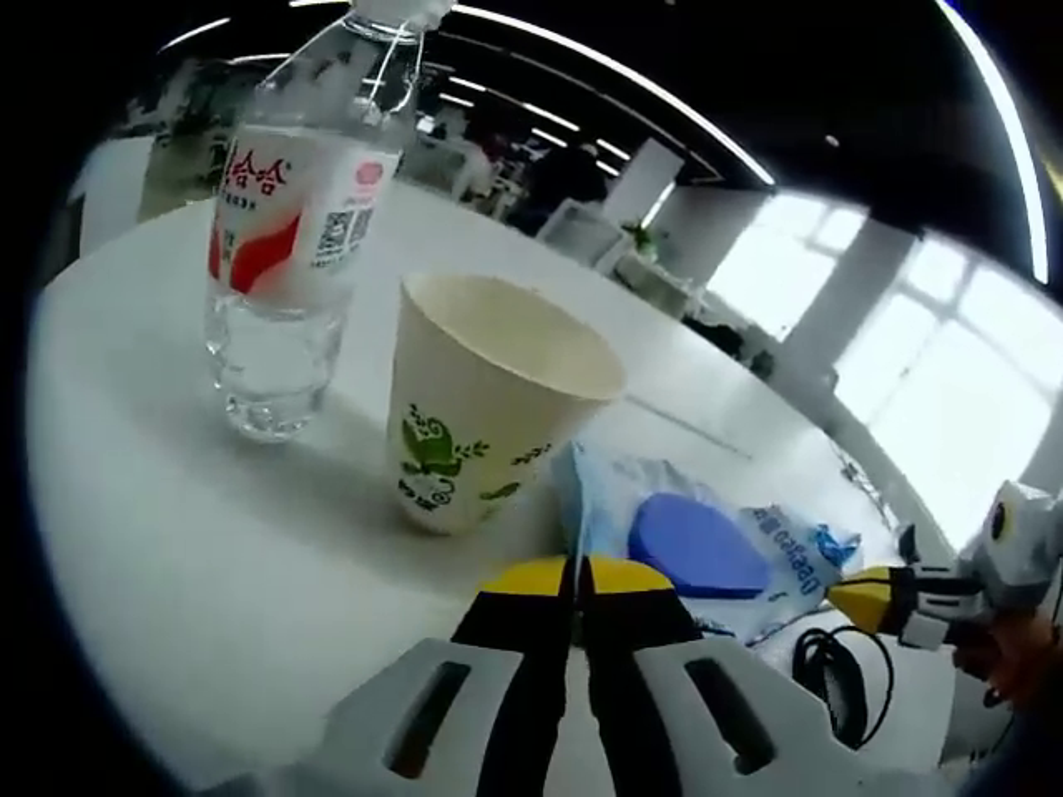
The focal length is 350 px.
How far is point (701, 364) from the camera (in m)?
0.623
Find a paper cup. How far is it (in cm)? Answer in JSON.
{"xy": [500, 374], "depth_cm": 7.7}
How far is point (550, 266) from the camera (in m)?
0.593
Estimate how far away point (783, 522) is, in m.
0.227
